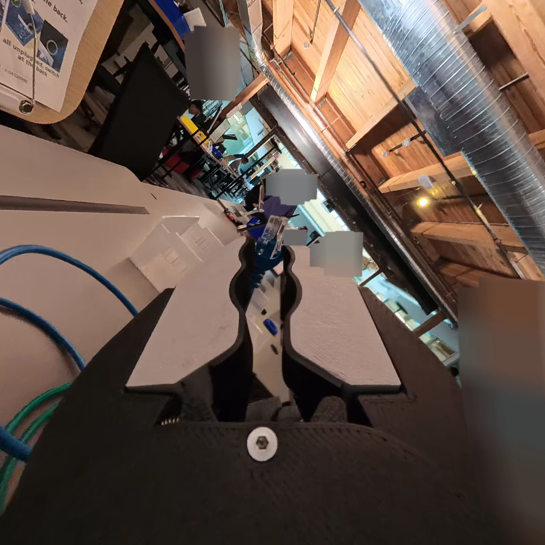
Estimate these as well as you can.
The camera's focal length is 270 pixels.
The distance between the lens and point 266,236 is 13cm.
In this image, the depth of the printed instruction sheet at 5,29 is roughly 19cm.
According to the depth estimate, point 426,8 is 183cm from the camera.
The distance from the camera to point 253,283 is 14cm.
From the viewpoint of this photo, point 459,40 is 188cm away.
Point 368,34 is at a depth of 352cm.
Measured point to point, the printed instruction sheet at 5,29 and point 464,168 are 411cm apart.
